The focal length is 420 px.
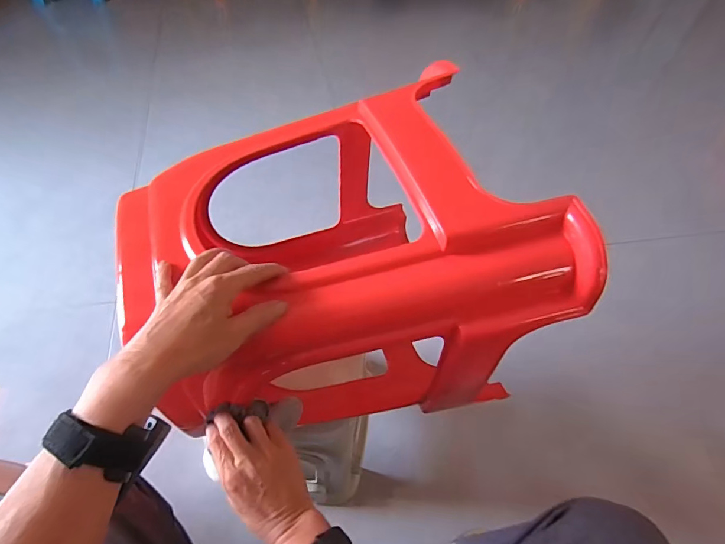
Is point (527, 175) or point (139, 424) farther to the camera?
point (527, 175)

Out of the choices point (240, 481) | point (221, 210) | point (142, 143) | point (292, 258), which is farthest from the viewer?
point (142, 143)

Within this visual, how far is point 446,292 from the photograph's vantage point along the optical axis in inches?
16.84

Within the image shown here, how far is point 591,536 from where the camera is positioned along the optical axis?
44.8 cm

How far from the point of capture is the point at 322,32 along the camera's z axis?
2454 mm

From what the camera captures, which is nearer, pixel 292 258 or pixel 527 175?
pixel 292 258

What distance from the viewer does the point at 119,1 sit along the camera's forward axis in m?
1.922

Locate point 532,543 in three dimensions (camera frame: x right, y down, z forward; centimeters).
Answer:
(18.9, 30.7, 49.3)

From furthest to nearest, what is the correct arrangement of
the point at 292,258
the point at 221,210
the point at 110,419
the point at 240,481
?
the point at 221,210 > the point at 292,258 > the point at 240,481 > the point at 110,419

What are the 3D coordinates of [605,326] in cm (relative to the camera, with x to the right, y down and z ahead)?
(67.8, 15.3, 125.5)

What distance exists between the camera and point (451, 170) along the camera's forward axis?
44.4 centimetres

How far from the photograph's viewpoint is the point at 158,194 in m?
0.485

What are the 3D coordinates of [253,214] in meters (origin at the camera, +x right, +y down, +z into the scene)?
(-0.334, -0.175, 1.235)

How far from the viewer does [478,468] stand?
92.3cm

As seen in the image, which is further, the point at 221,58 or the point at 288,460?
the point at 221,58

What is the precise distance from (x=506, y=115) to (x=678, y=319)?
1.288m

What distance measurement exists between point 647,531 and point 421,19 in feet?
8.817

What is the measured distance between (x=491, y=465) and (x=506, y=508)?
91mm

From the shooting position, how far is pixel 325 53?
2.512m

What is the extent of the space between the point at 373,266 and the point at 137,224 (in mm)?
284

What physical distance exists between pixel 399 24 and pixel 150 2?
4.556ft

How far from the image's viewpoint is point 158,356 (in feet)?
0.955

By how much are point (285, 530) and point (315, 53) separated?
2.348m
